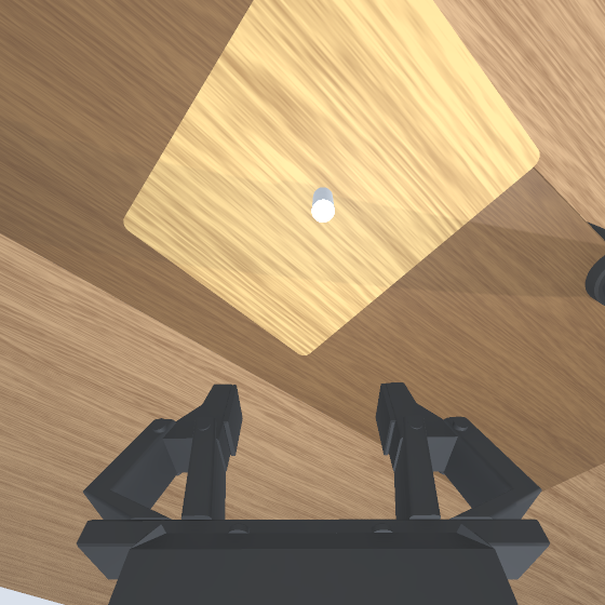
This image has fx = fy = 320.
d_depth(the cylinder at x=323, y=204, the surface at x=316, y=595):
29.7 centimeters
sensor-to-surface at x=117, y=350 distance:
137.7 centimeters
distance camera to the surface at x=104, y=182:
42.8 centimeters
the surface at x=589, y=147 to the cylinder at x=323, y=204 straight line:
101.0 centimeters
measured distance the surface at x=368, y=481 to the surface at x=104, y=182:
187.5 centimeters
